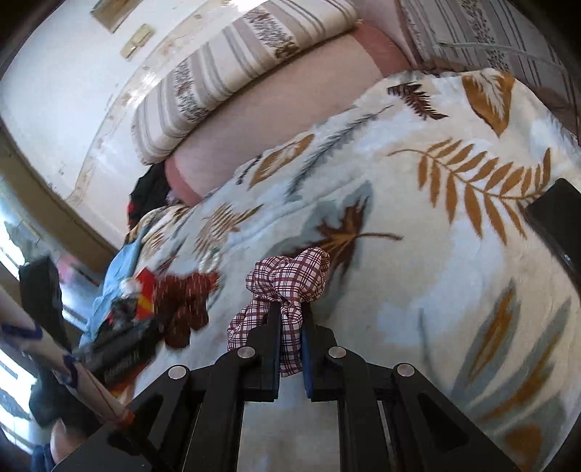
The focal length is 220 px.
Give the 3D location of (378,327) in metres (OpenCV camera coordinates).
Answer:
(0.057, 0.048, 0.126)

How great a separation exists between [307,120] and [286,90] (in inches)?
3.67

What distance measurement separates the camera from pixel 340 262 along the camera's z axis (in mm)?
180

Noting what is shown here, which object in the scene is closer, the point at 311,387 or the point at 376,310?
the point at 311,387

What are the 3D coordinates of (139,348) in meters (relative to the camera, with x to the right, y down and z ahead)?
(-0.093, 0.062, 0.109)

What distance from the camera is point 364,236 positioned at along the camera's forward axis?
0.590ft

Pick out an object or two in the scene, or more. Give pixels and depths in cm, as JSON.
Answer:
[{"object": "plaid scrunchie", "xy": [286, 286], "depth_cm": 13.1}]

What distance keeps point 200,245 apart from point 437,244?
1.169 ft

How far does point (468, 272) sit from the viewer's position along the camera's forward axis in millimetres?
105

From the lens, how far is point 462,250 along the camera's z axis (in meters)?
0.115

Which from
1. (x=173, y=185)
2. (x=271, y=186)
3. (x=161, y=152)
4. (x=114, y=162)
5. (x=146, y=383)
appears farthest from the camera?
(x=114, y=162)

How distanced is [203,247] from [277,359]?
32.1cm

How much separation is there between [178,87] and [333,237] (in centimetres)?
62.1

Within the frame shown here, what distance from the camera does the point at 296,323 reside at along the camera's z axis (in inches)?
4.47

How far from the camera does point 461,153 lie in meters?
0.154

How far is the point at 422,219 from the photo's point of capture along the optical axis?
149mm

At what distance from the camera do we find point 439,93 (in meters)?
0.226

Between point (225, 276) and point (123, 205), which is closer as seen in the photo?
point (225, 276)
